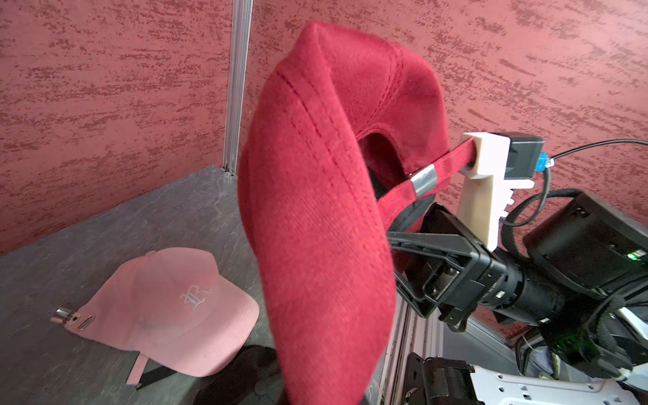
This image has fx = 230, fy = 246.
From where this photo was taken, how far away is pixel (x=370, y=27)? (in mm) Format: JSON Answer: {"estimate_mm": 489}
Depth reading at pixel (x=590, y=114)? (in mm) Format: JSON Answer: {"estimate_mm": 396}
Has pixel (x=451, y=320) got more than 80 mm of space between it and the camera? Format: JSON Answer: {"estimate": true}
So is pixel (x=56, y=91) further from the camera than 160 mm, would you say? Format: JSON Answer: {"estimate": true}
Determine whether pixel (x=474, y=69) is positioned at a distance of less than 330 mm from the camera. Format: JSON Answer: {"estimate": false}
Kindly provide the distance between pixel (x=370, y=27) and pixel (x=451, y=320). (in mm) Format: JSON Answer: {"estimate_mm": 533}
distance camera pixel (x=529, y=53)
(in mm) Format: JSON Answer: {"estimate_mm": 398}
Can you measure pixel (x=56, y=91) to pixel (x=523, y=35)? (in mm) Format: JSON Answer: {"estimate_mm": 788}
